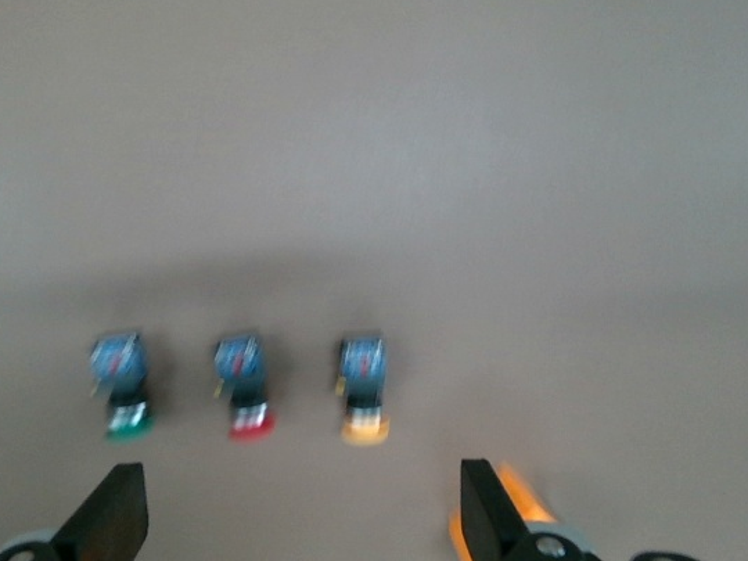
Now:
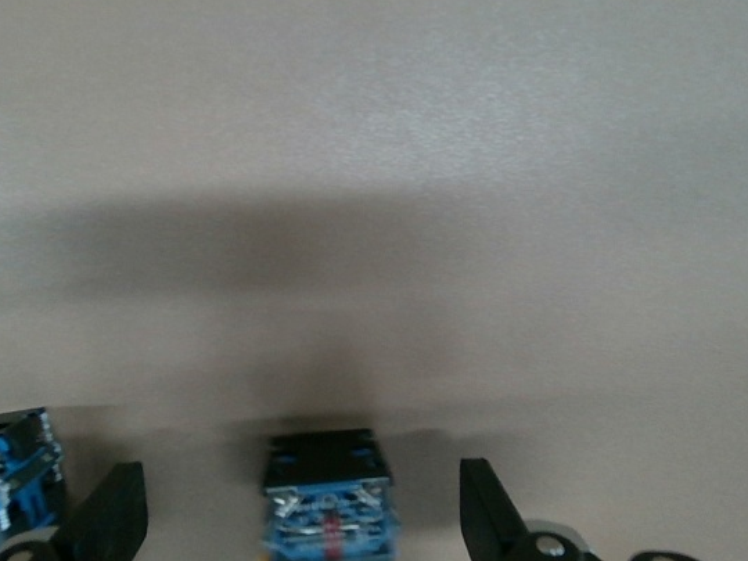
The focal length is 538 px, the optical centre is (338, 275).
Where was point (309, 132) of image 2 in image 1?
[361, 226]
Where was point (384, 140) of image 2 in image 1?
[387, 229]
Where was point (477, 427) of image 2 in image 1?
[423, 333]
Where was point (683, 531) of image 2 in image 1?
[503, 373]
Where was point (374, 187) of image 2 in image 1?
[384, 245]
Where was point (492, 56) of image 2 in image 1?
[424, 200]
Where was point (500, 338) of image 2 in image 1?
[431, 299]
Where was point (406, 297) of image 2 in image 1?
[396, 284]
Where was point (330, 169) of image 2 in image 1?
[368, 239]
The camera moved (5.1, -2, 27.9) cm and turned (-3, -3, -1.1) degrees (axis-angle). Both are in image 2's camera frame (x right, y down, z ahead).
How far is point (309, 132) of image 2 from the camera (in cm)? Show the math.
In image 1: (361, 226)
Lens distortion: small
With the camera's turn undone = (361, 226) rotated by (3, 3, 1.1) degrees = (391, 198)
Parallax in x = 391 − 309 = 82 px
Pixels from centre = 391 − 338 = 53 px
Depth = (focal length × move right − pixels from centre × move ahead) ÷ parallax = (538 × 5.1 − 53 × 27.9) ÷ 82 = (2743.8 − 1478.7) ÷ 82 = 1265.1 ÷ 82 = 15.4 cm
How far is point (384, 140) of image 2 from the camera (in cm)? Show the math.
In image 1: (387, 229)
Lens distortion: small
With the camera's turn undone = (387, 229) rotated by (3, 3, 1.1) degrees = (417, 201)
Parallax in y = 201 − 140 = 61 px
Pixels from centre = 201 − 275 = -74 px
Depth = (focal length × move down − pixels from centre × move ahead) ÷ parallax = (538 × (-2) − (-74) × 27.9) ÷ 61 = (-1076 − (-2064.6)) ÷ 61 = 988.6 ÷ 61 = 16.2 cm
